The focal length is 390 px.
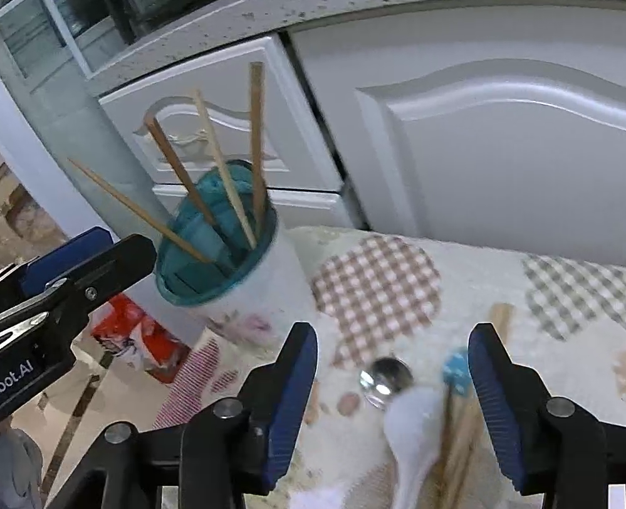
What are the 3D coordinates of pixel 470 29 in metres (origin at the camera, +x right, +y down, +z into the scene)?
(0.121, -0.184, 0.257)

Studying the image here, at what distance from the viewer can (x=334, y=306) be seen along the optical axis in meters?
0.368

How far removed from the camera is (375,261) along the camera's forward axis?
37.8cm

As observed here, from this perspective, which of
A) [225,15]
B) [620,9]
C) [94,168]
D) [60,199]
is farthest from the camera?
[94,168]

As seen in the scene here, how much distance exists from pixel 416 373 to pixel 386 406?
0.121 ft

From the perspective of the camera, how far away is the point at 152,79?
0.484 m

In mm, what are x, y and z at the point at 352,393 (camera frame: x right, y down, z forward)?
(29, 114, 302)

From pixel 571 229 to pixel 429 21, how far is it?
0.914 feet

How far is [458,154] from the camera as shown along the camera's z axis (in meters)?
0.372

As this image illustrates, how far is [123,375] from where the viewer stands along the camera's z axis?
120.1cm

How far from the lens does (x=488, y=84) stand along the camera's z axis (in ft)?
0.965

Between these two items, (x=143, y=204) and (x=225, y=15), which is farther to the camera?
(x=143, y=204)

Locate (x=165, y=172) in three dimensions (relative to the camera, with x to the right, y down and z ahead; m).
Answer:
(-0.288, -0.150, 0.691)

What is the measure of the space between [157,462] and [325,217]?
0.455 meters

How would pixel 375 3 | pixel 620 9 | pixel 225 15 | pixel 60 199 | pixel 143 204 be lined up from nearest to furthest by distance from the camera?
1. pixel 620 9
2. pixel 375 3
3. pixel 225 15
4. pixel 60 199
5. pixel 143 204

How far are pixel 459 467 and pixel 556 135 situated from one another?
0.297 m

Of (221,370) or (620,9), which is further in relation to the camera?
(221,370)

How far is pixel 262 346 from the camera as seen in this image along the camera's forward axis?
33.6cm

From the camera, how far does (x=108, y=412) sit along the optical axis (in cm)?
112.2

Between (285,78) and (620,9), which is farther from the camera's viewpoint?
(285,78)

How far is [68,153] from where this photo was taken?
0.637m

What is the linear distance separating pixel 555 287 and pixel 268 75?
351 mm

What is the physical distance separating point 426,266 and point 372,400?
0.135 metres
